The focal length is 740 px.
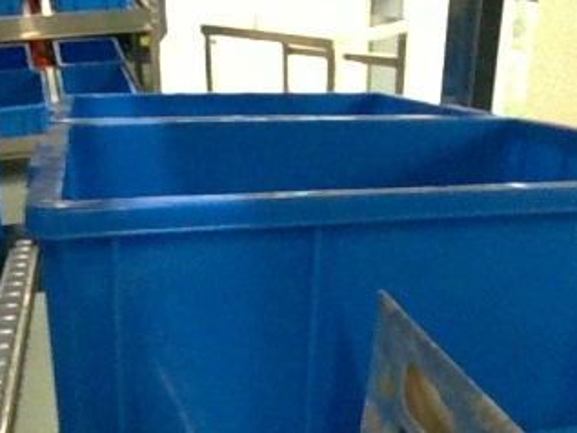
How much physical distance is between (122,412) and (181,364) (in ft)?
0.125

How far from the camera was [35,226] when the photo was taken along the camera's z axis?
327 mm

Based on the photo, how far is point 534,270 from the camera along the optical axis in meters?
0.411

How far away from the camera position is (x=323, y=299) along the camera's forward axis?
0.376m

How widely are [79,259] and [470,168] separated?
531mm

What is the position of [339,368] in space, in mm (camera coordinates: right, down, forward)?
(26, 81, 391)

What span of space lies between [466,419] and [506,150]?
0.581 m

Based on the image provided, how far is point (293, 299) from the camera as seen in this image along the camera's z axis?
372 mm

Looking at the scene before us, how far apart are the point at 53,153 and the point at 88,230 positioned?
0.183 m

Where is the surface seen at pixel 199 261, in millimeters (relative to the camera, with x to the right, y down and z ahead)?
(-43, 21, 352)

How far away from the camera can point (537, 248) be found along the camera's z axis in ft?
1.338

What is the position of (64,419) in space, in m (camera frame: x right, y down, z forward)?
(-0.117, 0.106, 0.372)

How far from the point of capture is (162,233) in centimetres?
34.3

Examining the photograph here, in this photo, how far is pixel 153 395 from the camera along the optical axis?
0.368 m

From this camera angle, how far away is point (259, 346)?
37.5 centimetres

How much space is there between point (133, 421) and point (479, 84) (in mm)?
676

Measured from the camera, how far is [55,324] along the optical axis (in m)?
0.350
